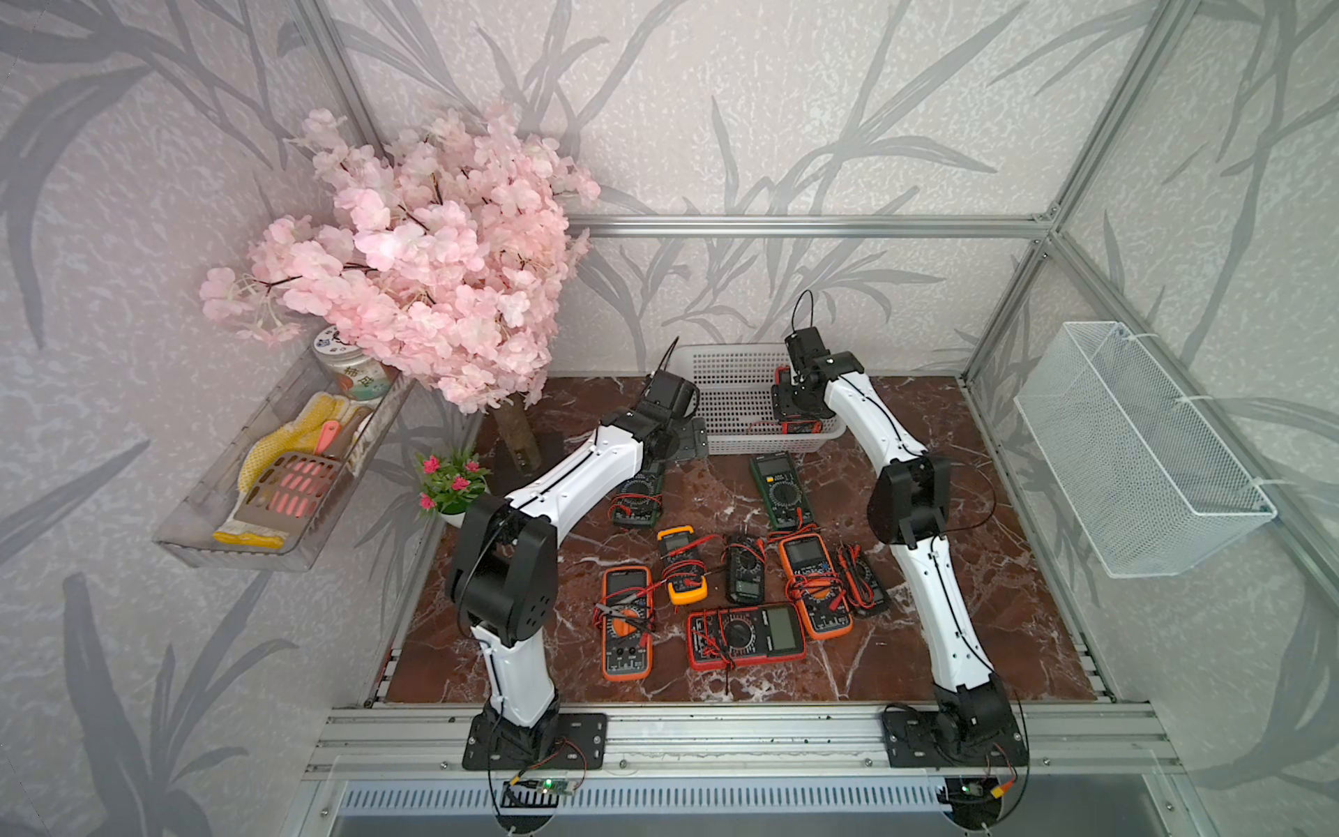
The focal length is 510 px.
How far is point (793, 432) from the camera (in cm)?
103.3
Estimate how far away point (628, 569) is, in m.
0.885
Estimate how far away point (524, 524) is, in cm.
50.9
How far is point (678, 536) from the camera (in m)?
0.942
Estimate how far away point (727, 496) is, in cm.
102.3
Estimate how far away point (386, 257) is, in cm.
49.5
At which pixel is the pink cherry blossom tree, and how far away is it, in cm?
(441, 250), 53.3 cm
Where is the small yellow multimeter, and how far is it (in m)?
(689, 585), 0.857 m
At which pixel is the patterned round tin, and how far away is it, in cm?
(370, 381), 73.7 cm
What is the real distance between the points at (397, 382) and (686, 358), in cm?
56.8
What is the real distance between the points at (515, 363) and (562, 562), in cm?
41.6
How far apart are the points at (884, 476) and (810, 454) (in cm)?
41.7
